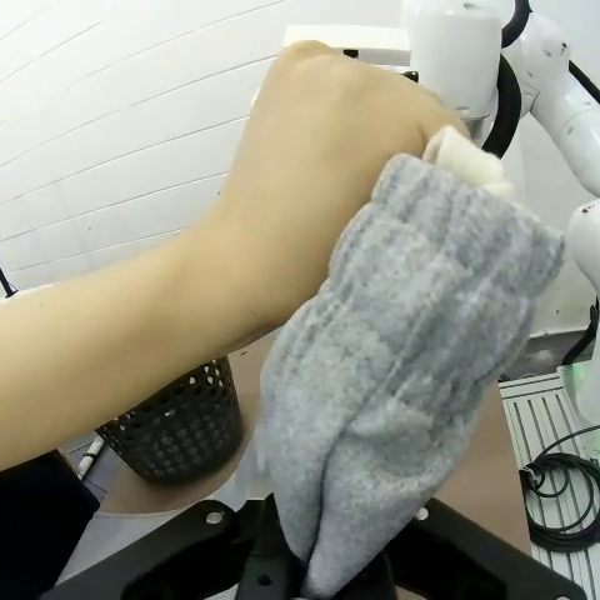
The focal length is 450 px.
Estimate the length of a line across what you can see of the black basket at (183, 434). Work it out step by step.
Actual size ≈ 17.9 cm
Opposite edges: (130, 465), (236, 399)
Size in the image = sqrt((236 - 130)^2 + (465 - 399)^2) = 125 px
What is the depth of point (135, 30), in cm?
162.1
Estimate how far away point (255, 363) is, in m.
0.836
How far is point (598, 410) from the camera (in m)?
0.564
